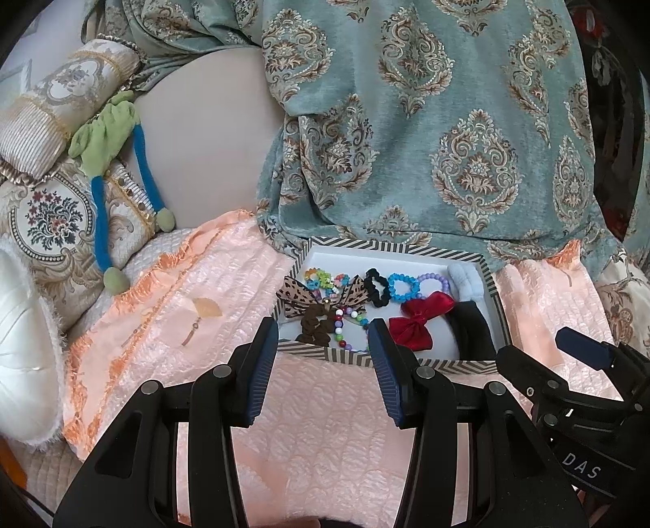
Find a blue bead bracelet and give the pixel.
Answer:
(403, 288)

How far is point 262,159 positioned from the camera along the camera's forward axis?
1.816 ft

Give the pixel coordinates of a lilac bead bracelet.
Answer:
(435, 284)

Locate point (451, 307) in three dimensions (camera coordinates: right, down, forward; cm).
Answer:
(18.2, 5.8, 31.5)

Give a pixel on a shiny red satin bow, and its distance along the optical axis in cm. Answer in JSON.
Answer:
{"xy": [419, 321], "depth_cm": 32.0}

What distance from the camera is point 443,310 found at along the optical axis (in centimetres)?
31.7

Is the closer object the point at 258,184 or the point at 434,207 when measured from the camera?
the point at 434,207

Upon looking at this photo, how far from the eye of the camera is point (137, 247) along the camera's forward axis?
0.571 metres

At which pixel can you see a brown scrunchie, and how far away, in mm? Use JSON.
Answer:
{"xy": [315, 327], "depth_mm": 322}

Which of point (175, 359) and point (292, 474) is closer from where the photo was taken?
point (292, 474)

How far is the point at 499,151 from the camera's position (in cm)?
38.7

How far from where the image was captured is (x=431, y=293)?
0.382m

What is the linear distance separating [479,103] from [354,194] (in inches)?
13.98

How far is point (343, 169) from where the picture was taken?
49.9cm

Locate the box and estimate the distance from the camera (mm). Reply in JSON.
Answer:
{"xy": [321, 349], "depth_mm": 286}

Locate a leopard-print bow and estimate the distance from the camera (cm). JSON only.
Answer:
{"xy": [299, 299], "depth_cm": 34.4}

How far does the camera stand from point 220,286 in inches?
17.09

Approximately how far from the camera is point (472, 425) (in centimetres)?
6.1

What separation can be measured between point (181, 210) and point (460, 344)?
787 millimetres

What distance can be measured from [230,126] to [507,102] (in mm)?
638

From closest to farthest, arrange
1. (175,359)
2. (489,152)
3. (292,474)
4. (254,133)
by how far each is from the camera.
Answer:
(292,474)
(175,359)
(489,152)
(254,133)

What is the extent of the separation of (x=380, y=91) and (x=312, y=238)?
318 millimetres

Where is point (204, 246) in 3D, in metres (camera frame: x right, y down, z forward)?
(-0.269, -0.044, 0.531)
